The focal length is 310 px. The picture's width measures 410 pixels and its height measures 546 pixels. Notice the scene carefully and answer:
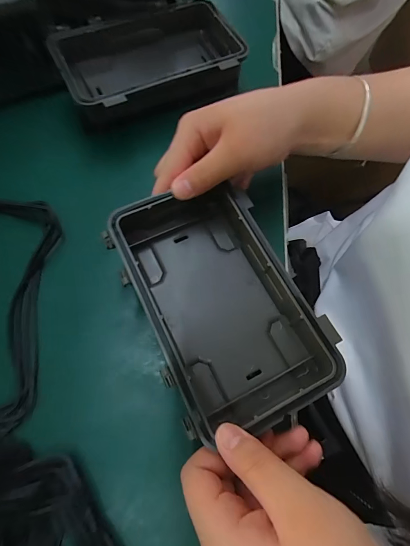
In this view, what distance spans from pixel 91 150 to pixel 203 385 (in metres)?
0.247

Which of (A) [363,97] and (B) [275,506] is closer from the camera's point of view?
(B) [275,506]

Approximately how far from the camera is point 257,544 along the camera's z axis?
5.16 inches

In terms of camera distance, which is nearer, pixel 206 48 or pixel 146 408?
pixel 146 408

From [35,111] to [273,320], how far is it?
29.6cm

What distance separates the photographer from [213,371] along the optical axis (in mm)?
215

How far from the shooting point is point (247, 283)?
239 millimetres

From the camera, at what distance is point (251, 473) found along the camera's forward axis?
148 millimetres

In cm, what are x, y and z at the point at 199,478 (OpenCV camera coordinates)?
(-0.3, 10.6, 15.9)

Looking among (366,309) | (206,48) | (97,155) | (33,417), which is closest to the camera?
(33,417)

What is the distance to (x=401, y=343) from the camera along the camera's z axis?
7.80 inches

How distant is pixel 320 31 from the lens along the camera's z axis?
2.082ft

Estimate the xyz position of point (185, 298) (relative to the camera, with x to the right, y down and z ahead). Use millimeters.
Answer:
(-15, 20, 233)

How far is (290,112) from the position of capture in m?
0.229

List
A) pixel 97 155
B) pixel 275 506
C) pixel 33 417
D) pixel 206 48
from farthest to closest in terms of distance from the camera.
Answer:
1. pixel 206 48
2. pixel 97 155
3. pixel 33 417
4. pixel 275 506

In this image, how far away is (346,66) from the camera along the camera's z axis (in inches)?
28.34

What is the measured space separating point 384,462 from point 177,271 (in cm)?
19.6

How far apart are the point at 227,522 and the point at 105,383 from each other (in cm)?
12.5

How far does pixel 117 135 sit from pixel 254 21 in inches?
14.60

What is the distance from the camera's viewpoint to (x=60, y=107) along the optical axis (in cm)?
29.8

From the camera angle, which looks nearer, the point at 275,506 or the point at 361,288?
the point at 275,506

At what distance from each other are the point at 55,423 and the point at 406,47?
144.1 centimetres

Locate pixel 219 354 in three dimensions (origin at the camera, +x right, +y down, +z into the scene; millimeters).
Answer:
(10, 58, 220)
